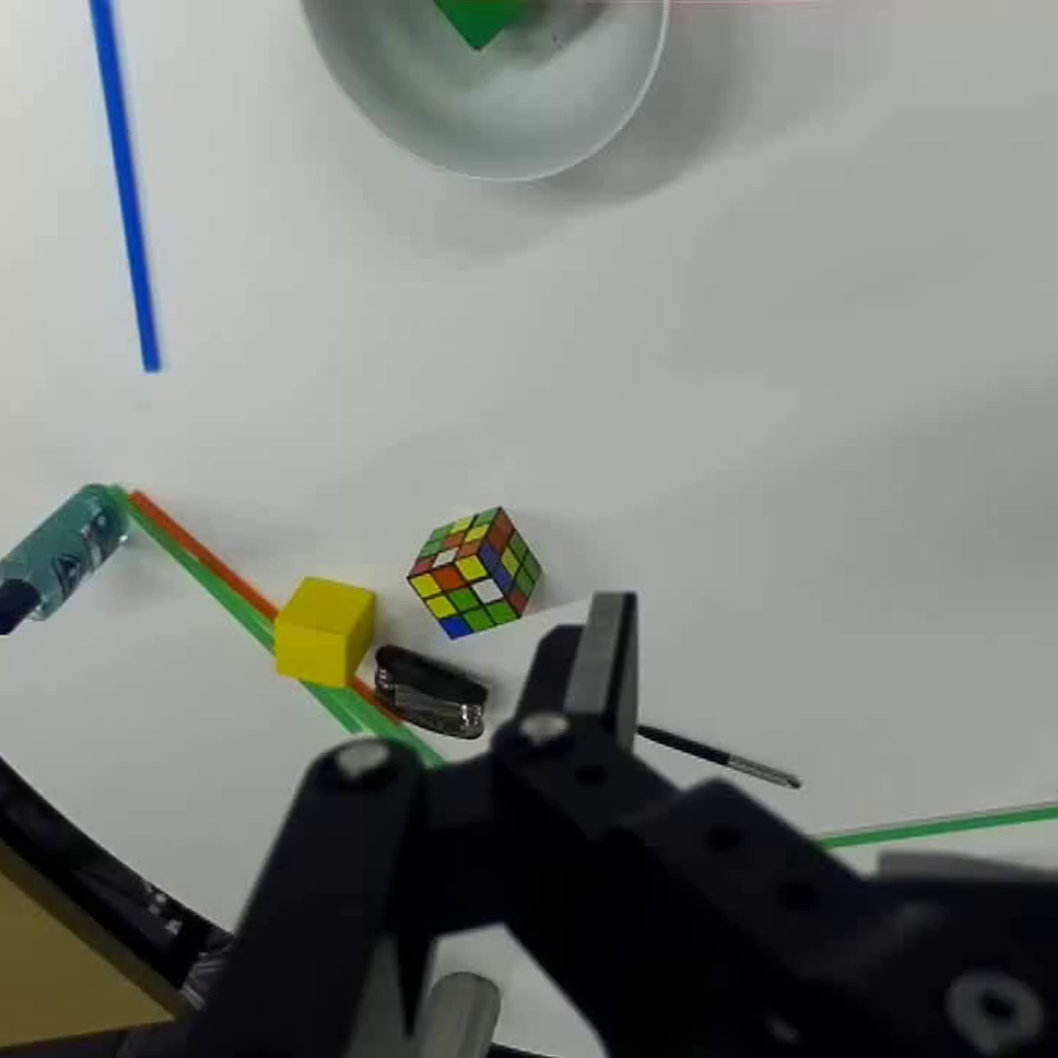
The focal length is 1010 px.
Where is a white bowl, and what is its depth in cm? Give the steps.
Location: (506, 112)
Edge pixels: (346, 90), (645, 90)
Apparent size = 645 − 346 = 299 px
Real size ≈ 13.1 cm
Depth = focal length × real size ÷ apparent size = 1010 × 13.1 ÷ 299 = 44.3 cm
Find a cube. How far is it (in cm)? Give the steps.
Location: (473, 578)
Edge pixels: (426, 607), (525, 541)
Apparent size = √((525 − 426)² + (607 − 541)²) = 119 px
Real size ≈ 7.5 cm
Depth = focal length × real size ÷ apparent size = 1010 × 7.5 ÷ 119 = 63.7 cm
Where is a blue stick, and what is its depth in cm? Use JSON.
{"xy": [113, 93], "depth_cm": 52.1}
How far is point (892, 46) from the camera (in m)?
0.48
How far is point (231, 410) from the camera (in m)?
0.63
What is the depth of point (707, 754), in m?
0.77
